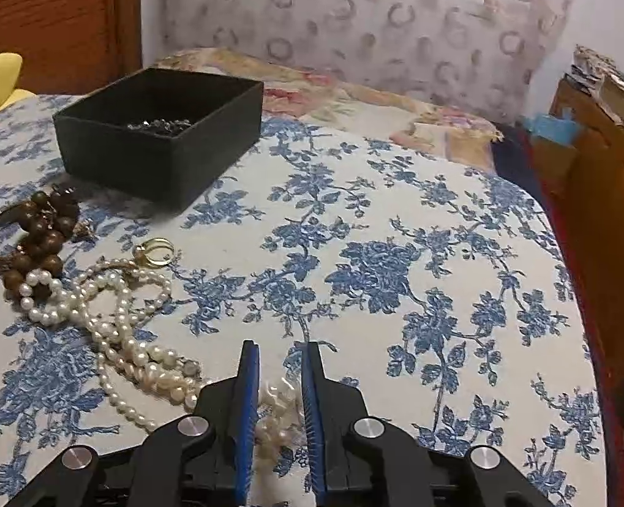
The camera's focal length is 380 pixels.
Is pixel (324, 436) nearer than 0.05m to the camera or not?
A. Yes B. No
B
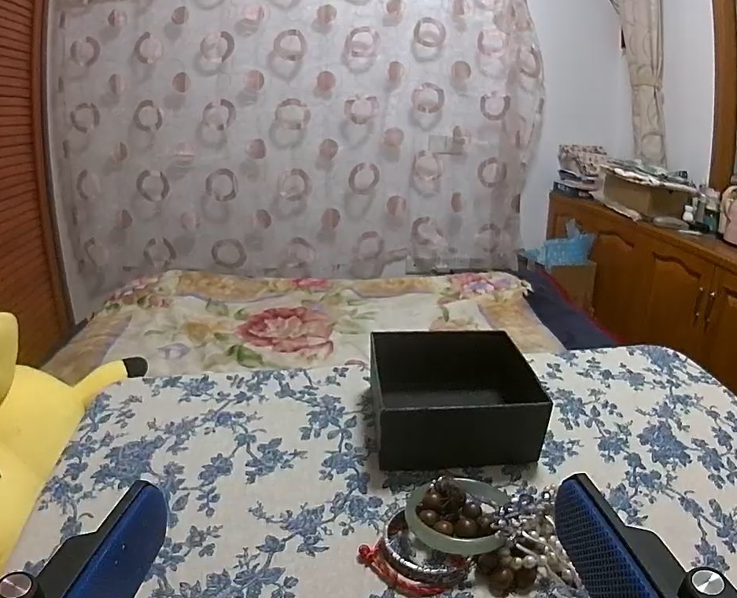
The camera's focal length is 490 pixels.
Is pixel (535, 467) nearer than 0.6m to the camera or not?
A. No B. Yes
B
